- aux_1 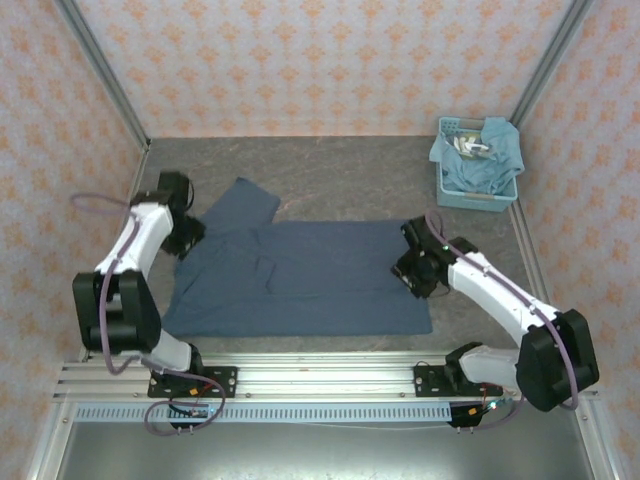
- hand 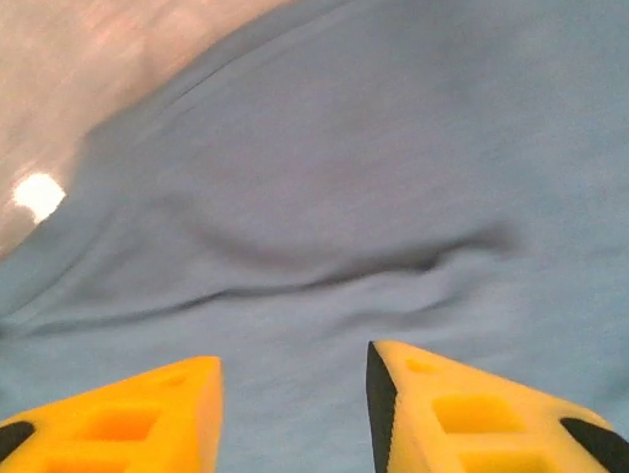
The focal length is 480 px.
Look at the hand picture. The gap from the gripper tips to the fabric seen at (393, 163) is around 10.7 centimeters.
